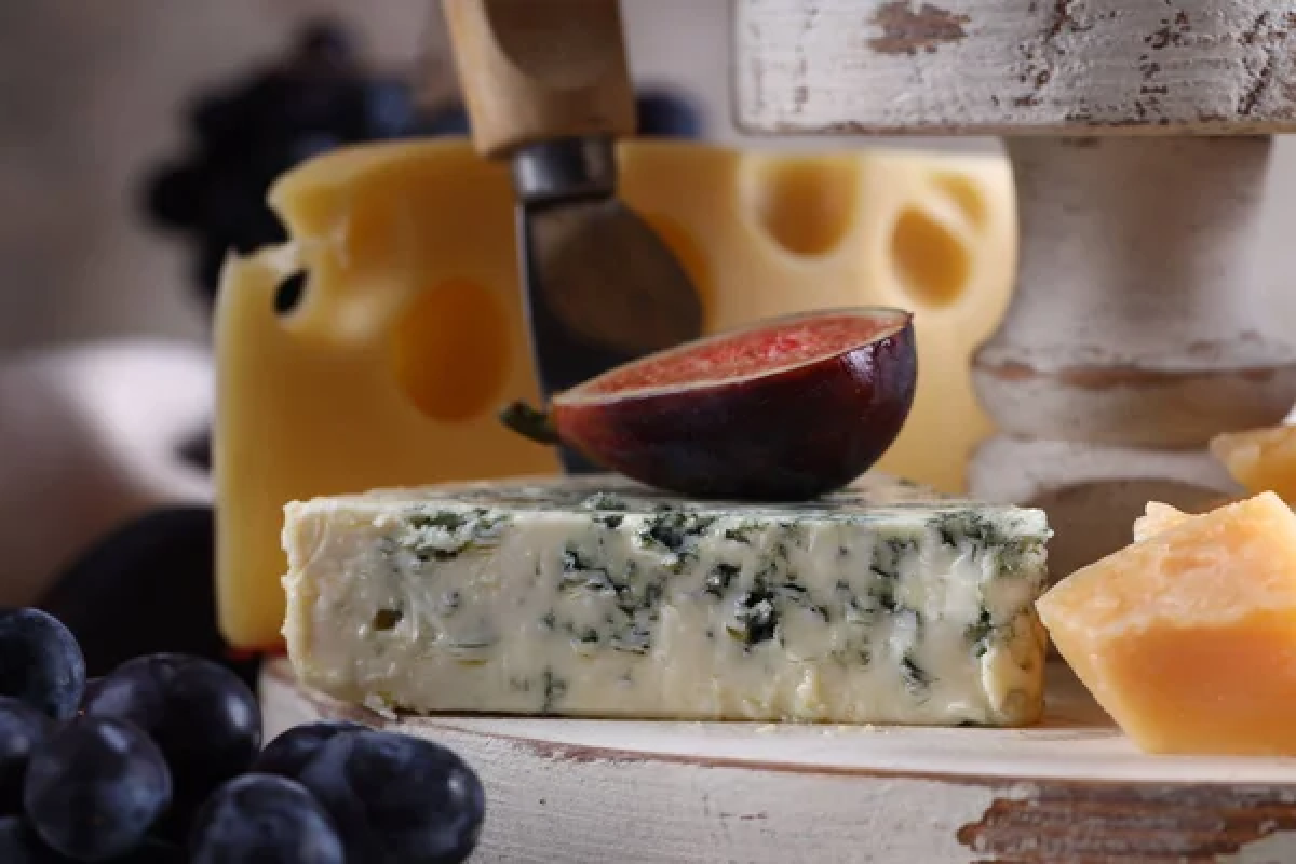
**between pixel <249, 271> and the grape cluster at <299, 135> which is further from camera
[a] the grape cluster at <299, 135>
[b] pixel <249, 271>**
a

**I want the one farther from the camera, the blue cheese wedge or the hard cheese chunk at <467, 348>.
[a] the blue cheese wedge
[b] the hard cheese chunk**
b

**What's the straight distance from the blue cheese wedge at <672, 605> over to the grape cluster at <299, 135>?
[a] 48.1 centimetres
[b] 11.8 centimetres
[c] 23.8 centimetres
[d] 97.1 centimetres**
c

